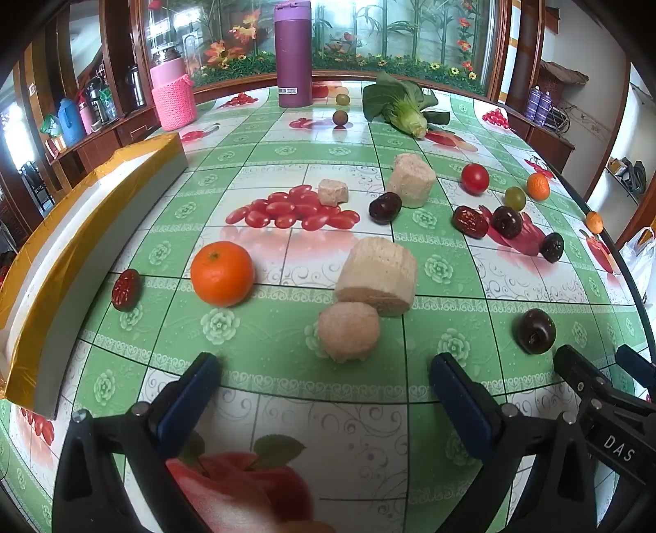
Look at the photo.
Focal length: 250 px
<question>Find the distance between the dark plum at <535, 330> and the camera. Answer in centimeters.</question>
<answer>The camera is 10.1cm from the dark plum at <535, 330>.</answer>
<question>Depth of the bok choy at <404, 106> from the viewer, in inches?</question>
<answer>Close to 10.3in.</answer>
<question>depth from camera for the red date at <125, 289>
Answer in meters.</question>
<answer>0.122m from the camera.</answer>
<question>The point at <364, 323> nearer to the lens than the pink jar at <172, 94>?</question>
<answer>yes</answer>
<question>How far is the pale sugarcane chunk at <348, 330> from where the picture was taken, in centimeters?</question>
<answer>That's 10.6cm.</answer>
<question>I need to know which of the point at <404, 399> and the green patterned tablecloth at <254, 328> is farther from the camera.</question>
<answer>The green patterned tablecloth at <254, 328>, it's more distant.</answer>
